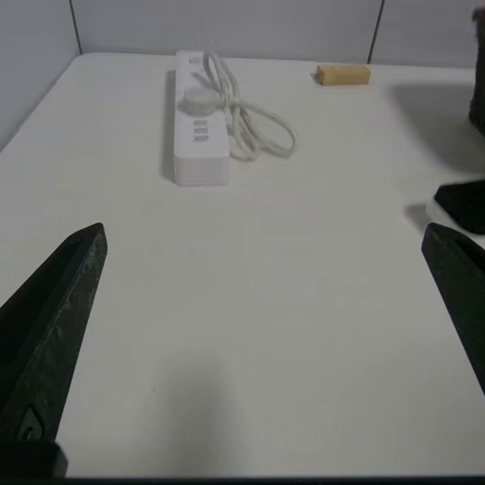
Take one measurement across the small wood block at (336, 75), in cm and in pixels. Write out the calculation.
True size ≈ 6.6 cm
Edge pixels: (315, 75), (370, 75)
Apparent size = 370 − 315 = 55 px
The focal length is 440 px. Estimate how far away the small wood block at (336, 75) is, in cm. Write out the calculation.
Distance = focal length × true size ÷ apparent size = 440 × 6.6 ÷ 55 = 52.8 cm
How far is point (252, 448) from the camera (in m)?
0.25
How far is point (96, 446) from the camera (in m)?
0.25
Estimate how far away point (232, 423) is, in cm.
25.7
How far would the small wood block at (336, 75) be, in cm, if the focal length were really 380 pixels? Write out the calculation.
Distance = focal length × true size ÷ apparent size = 380 × 6.6 ÷ 55 = 45.6 cm
